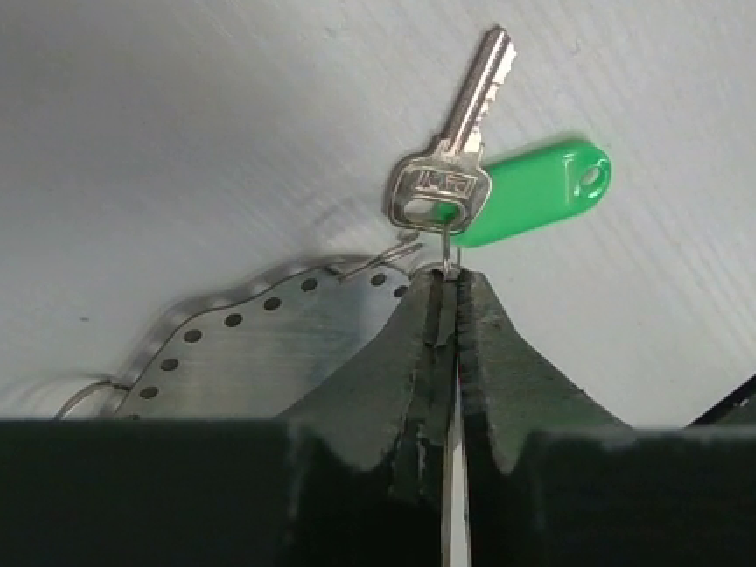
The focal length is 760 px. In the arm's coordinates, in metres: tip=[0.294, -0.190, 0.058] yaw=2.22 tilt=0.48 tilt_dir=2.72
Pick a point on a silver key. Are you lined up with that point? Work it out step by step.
Silver key: at (441, 179)
Where the gripper would land: (389, 179)
Gap right in the image ≈ 0.013 m
Gap up in the image ≈ -0.003 m
Image right, in the arm's axes = (cos(yaw), sin(yaw)) = (cos(2.22), sin(2.22)) = (-0.605, 0.797)
Image up, in the arm's axes = (-sin(yaw), cos(yaw)) = (-0.797, -0.605)
Move = gap right · image right + gap up · image up = 0.013 · (-0.605, 0.797) + (-0.003) · (-0.797, -0.605) = (-0.005, 0.012) m
Goal = tip + move = (0.294, -0.190) + (-0.005, 0.012) = (0.289, -0.178) m
Length of the move = √((-0.005)² + 0.012²) = 0.013 m
Lined up (within 0.02 m)? 0.013 < 0.02, so yes
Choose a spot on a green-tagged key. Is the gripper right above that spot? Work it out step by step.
Green-tagged key: at (550, 184)
Where the gripper would land: (389, 179)
Gap right in the image ≈ 0.043 m
Gap up in the image ≈ -0.014 m
Image right, in the arm's axes = (cos(yaw), sin(yaw)) = (cos(2.22), sin(2.22)) = (-0.605, 0.797)
Image up, in the arm's axes = (-sin(yaw), cos(yaw)) = (-0.797, -0.605)
Move = gap right · image right + gap up · image up = 0.043 · (-0.605, 0.797) + (-0.014) · (-0.797, -0.605) = (-0.015, 0.043) m
Goal = tip + move = (0.294, -0.190) + (-0.015, 0.043) = (0.279, -0.147) m
Length of the move = √((-0.015)² + 0.043²) = 0.046 m
Lined up (within 0.02 m)? 0.046 ≥ 0.02, so no
